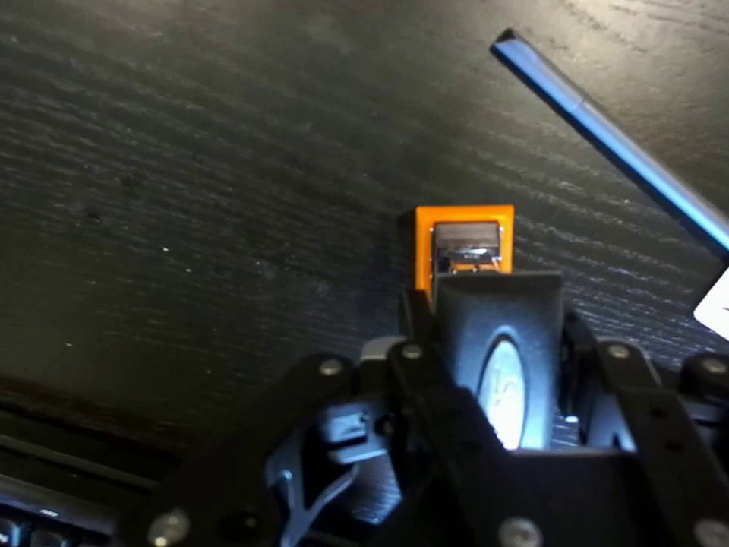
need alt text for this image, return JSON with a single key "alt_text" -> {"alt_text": "Wrist-camera view of a black gripper holding a dark object at a small orange holder on a dark wood-grain surface"}
depth from camera for the spot seen at <503, 303>
Measure in centimeters. -> 13 centimeters
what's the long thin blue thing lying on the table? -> Looks like a pen
Please tell me the depth of the spot at pixel <689, 57> as seen from the camera. Measure in centimeters. -> 20 centimeters
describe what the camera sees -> A black gripper is holding a dark object with a shiny oval on it over a small orange holder on a dark wood-grain table, with a blue pen-like stick off to one side.
